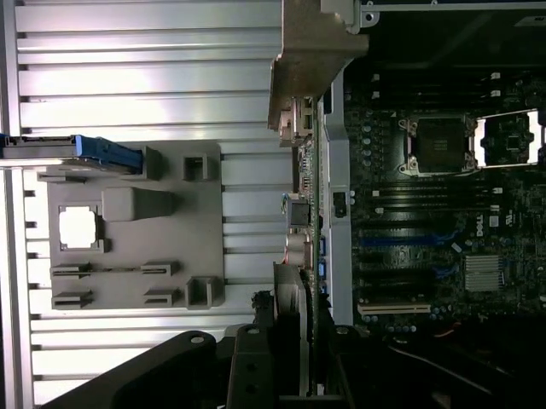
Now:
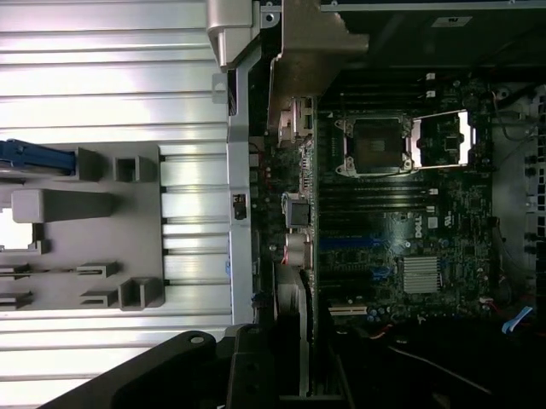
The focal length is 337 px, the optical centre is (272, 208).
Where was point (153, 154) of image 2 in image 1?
[216, 153]
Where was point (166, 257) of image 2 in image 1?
[227, 256]
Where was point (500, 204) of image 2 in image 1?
out of view
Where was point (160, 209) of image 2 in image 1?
[221, 208]
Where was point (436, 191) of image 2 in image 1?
[500, 190]
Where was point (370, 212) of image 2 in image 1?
[432, 211]
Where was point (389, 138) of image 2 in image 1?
[452, 137]
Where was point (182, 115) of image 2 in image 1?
[243, 114]
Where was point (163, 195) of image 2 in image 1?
[223, 194]
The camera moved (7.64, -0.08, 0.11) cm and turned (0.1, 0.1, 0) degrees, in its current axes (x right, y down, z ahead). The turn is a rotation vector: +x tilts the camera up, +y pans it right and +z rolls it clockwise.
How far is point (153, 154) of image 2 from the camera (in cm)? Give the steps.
Match in image 1: (216, 153)
Lens distortion: small
With the camera's turn undone = (216, 153) rotated by (-0.1, -0.1, 0) degrees = (215, 154)
Disparity in x = 215 − 153 = 62 px
Pixels from centre = 215 − 272 = -57 px
Depth = (focal length × move right − pixels from centre × move ahead) / disparity = (337 × 7.64 − (-57) × 0.11) / 62 = (2574.68 − (-6.27)) / 62 = 2580.95 / 62 = 41.6 cm
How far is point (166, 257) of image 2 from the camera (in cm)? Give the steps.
Match in image 1: (227, 256)
Lens distortion: small
With the camera's turn undone = (227, 256) rotated by (-0.1, -0.1, 0) degrees = (226, 257)
Disparity in x = 226 − 166 = 60 px
Pixels from centre = 226 − 272 = -46 px
Depth = (focal length × move right − pixels from centre × move ahead) / disparity = (337 × 7.64 − (-46) × 0.11) / 60 = (2574.68 − (-5.06)) / 60 = 2579.74 / 60 = 43.0 cm
